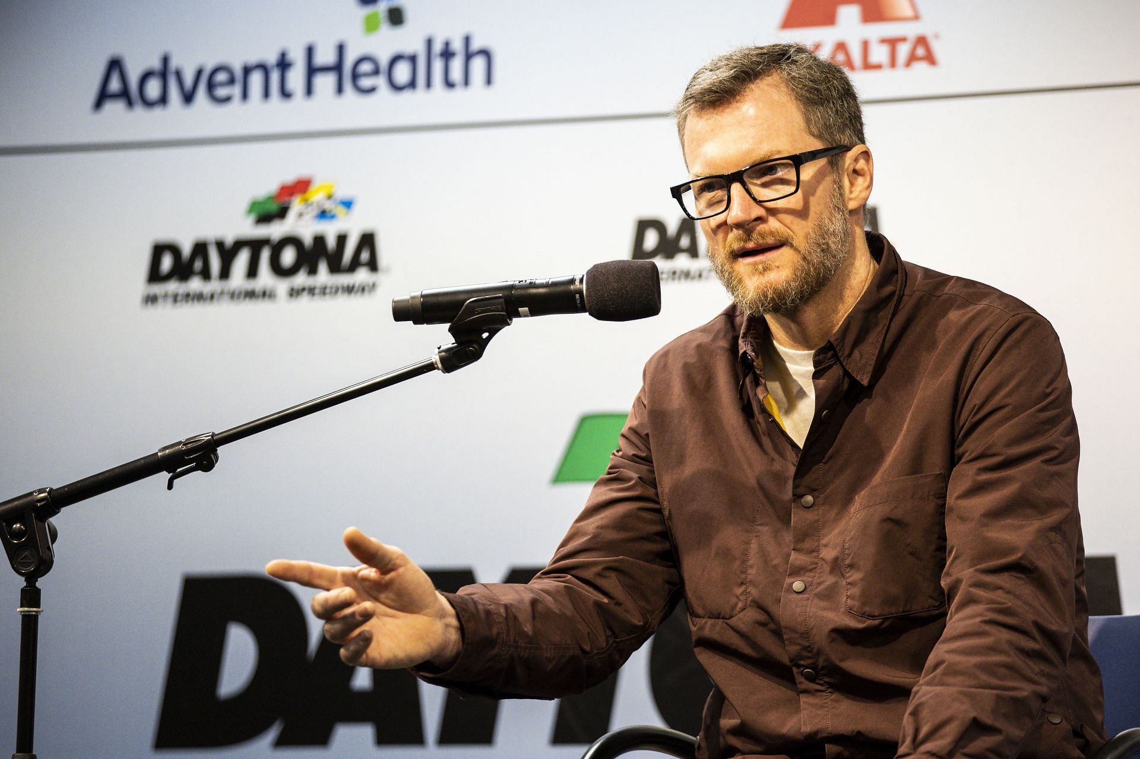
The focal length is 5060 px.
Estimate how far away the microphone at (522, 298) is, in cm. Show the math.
Edges: (393, 300), (661, 295)
Actual size across the view ≈ 27.1 cm
Size in the image = sqrt((661 - 393)^2 + (300 - 295)^2) = 268 px
Depth = focal length * actual size / size in the image = 5060 * 27.1 / 268 = 511.7 cm
